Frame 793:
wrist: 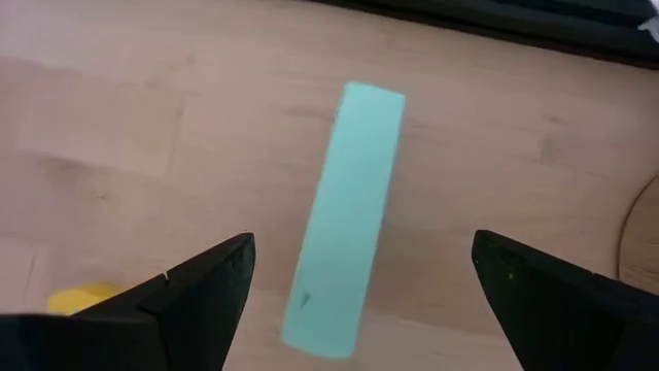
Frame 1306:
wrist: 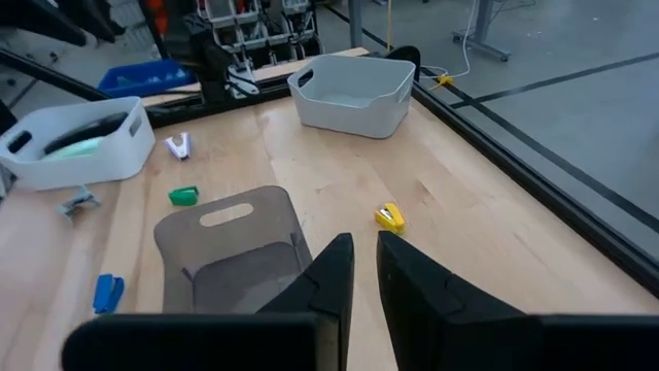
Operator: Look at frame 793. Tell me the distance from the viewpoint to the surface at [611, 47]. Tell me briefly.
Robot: It's roughly 16.9 centimeters from the lens.
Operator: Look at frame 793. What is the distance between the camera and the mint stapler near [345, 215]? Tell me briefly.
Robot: It's 12.8 centimeters away.
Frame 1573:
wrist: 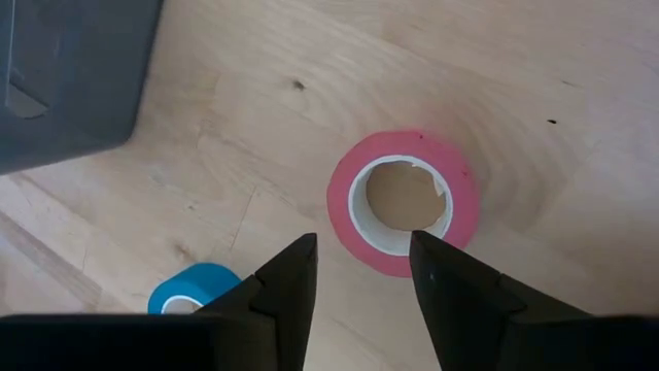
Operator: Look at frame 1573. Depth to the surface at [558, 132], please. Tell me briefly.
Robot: 13.4 centimeters or so.
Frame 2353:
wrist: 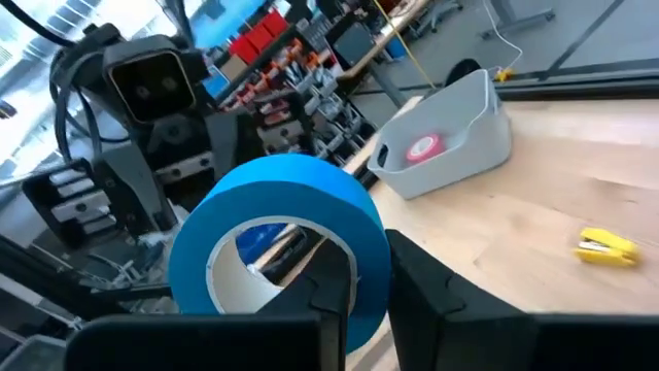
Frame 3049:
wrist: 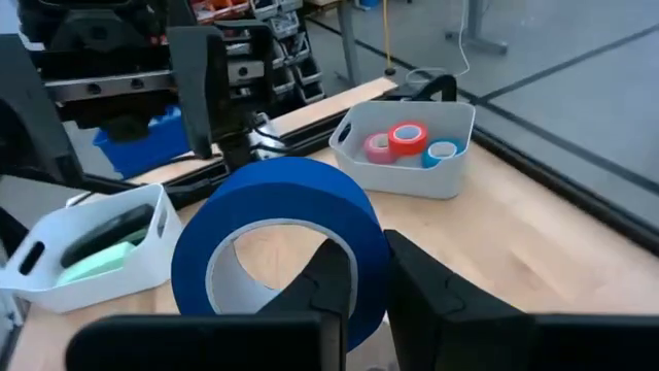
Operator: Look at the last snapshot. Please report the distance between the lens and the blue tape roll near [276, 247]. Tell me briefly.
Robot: That's 47.1 centimeters.
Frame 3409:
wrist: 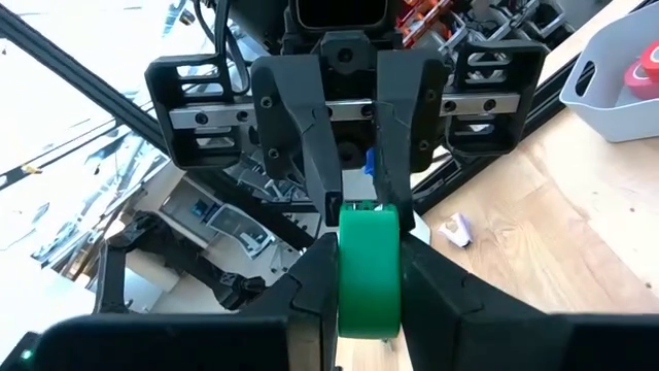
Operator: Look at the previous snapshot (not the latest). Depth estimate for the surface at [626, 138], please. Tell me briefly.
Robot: Maybe 179.2 centimeters.
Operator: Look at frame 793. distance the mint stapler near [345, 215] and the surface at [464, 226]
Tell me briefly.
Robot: Approximately 7.8 centimeters.
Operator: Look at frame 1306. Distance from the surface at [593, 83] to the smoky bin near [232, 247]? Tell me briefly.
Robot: 293.2 centimeters
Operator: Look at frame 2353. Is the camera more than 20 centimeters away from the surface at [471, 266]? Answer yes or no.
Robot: yes
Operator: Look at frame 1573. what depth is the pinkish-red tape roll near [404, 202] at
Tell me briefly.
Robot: 16.2 centimeters, roughly.
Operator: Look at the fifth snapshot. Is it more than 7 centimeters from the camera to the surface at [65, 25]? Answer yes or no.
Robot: yes
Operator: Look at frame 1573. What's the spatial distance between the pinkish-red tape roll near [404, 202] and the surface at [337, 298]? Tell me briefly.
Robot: My estimate is 6.8 centimeters.
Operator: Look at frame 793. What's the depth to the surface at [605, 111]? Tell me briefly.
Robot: 17.5 centimeters.
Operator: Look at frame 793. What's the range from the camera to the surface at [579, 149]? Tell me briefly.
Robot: Estimated at 17.4 centimeters.
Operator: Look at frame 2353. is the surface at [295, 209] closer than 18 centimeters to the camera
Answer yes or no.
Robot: yes
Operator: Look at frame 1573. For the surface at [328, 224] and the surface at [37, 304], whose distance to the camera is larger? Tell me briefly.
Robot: The surface at [37, 304] lies farther out.
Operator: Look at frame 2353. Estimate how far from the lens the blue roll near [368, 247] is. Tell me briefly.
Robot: 8.7 centimeters, roughly.
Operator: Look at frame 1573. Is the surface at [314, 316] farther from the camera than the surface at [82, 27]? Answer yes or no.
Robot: yes
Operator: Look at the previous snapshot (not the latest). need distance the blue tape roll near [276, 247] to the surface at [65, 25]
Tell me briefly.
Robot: 35.5 centimeters or so.
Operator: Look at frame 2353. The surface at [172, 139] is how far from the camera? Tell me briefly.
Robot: That's 22.7 centimeters.
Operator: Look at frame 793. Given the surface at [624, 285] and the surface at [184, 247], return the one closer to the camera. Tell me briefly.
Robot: Looks like the surface at [624, 285].
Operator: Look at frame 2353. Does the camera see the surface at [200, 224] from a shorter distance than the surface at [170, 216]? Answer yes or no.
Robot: yes
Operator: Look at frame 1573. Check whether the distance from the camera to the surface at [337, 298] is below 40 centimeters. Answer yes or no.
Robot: yes
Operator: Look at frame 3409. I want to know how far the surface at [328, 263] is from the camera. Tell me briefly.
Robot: About 8.0 centimeters.
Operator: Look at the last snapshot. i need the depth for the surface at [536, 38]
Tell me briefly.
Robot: 191.2 centimeters or so.
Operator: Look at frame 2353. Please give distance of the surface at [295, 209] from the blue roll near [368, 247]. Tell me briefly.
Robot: That's roughly 2.1 centimeters.
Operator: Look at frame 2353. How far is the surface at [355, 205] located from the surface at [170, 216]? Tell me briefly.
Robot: ~13.3 centimeters
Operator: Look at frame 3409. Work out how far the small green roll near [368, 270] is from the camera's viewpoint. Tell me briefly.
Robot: It's 8.8 centimeters away.
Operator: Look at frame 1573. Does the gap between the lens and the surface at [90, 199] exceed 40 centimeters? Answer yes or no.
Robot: no
